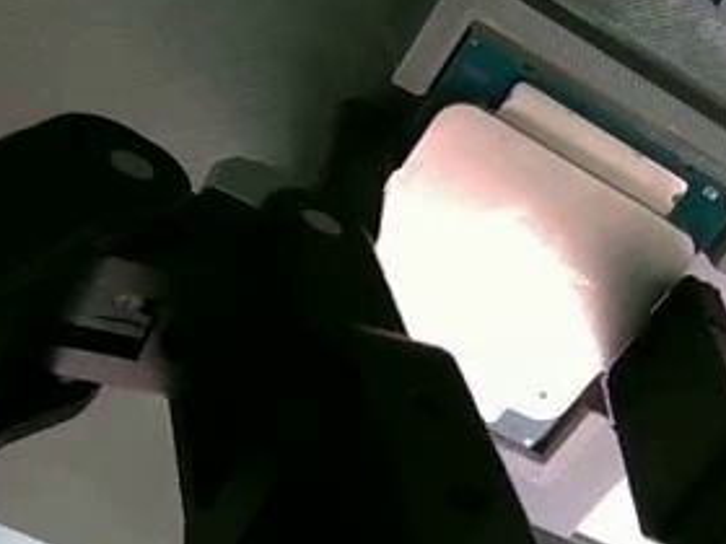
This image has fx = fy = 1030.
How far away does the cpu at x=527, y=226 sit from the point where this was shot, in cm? 14.1 cm
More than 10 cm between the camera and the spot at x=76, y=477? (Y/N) Y
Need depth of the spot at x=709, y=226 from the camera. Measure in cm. 14.5 cm
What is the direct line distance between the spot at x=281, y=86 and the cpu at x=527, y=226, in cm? 4.0 cm
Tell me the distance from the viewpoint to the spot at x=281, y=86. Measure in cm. 14.8 cm
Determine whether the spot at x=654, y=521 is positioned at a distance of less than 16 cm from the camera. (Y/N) Y
